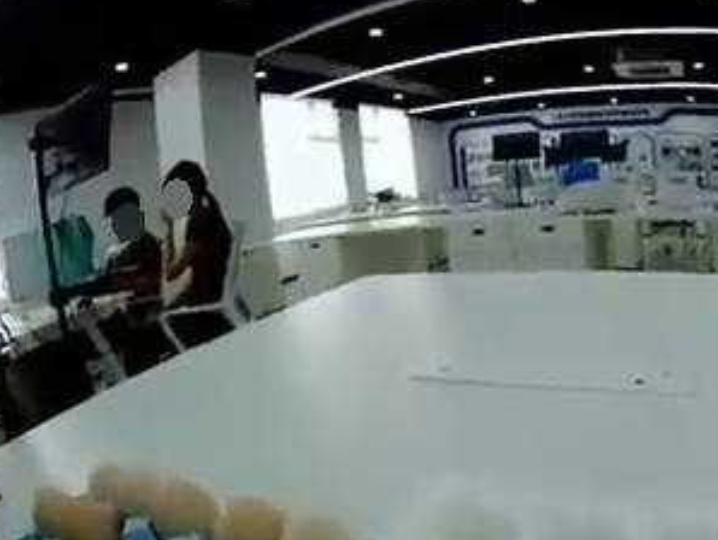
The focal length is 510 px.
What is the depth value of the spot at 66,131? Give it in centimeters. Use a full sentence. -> The depth of the spot at 66,131 is 170.0cm.
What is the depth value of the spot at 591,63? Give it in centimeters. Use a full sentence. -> The depth of the spot at 591,63 is 579.5cm.
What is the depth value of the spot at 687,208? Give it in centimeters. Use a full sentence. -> The depth of the spot at 687,208 is 247.8cm.
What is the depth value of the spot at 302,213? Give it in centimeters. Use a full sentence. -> The depth of the spot at 302,213 is 604.6cm.
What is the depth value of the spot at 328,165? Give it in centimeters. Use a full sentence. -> The depth of the spot at 328,165 is 634.7cm.
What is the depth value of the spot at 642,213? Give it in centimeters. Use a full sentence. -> The depth of the spot at 642,213 is 250.4cm.
